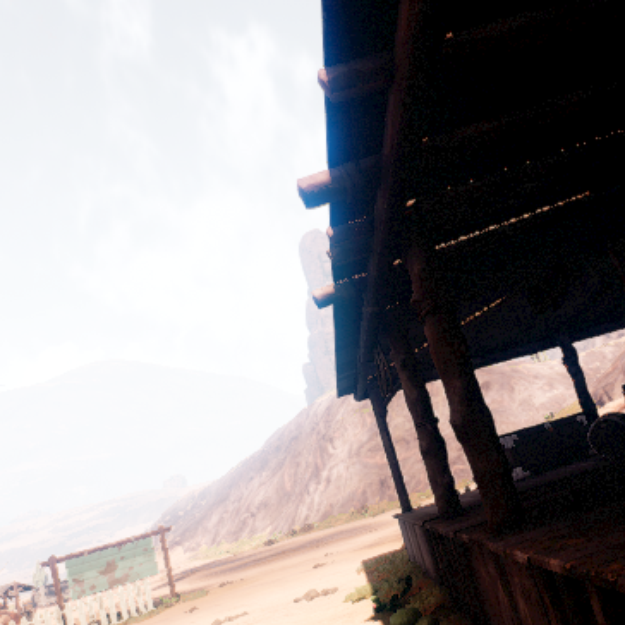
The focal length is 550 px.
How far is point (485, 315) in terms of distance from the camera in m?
9.46

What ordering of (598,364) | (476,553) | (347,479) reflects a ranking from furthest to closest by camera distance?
(598,364)
(347,479)
(476,553)

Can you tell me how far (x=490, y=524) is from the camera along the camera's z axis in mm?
3970

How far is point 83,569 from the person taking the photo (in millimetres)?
16591

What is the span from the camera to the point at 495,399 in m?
41.8

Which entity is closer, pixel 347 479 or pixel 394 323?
pixel 394 323

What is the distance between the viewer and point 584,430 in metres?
9.93

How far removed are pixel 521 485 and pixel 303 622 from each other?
153 inches

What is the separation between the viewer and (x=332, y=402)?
62492 mm

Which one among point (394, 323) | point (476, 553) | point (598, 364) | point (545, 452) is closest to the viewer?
point (476, 553)

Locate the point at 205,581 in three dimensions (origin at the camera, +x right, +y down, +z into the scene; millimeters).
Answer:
(-4188, 10837, 21862)

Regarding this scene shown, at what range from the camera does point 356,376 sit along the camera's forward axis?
9.64 metres

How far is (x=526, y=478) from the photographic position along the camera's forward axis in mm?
9115

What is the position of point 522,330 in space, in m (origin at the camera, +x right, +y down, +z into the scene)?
(4.39, 0.39, 10.88)

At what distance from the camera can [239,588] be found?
1524cm

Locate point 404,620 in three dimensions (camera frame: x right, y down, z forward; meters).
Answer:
(0.95, 3.20, 5.31)

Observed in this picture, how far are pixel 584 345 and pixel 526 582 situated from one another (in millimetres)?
67233

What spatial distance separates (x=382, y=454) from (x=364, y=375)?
35.4 m

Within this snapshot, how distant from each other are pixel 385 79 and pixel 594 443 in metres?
6.83

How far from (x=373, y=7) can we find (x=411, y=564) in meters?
8.79

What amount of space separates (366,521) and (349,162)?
2898 centimetres

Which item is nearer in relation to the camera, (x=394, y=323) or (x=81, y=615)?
(x=394, y=323)

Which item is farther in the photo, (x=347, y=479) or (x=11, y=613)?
(x=347, y=479)
